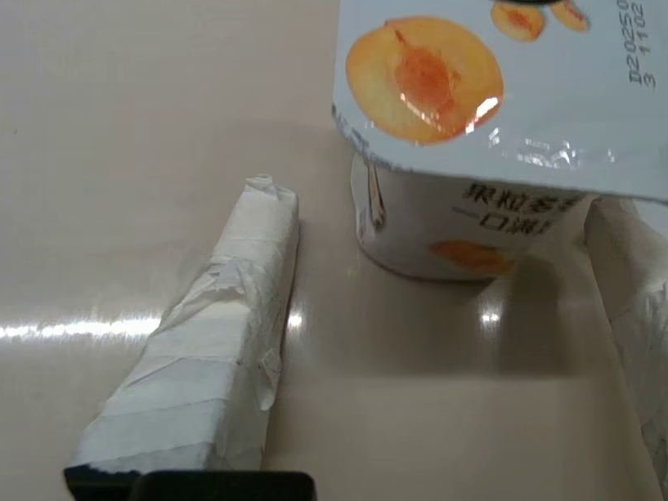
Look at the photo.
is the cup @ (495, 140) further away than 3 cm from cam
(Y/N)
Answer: Y
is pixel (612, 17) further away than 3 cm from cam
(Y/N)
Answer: Y
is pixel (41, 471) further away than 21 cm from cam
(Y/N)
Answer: N
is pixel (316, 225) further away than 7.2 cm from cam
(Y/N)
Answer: Y
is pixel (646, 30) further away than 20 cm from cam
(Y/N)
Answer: N
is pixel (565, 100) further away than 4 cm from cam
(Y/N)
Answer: Y
